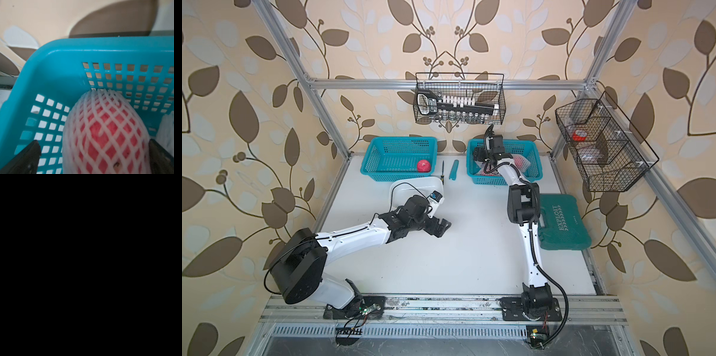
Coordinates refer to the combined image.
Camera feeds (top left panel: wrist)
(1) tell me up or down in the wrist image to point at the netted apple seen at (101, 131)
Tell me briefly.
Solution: Needs to go up.
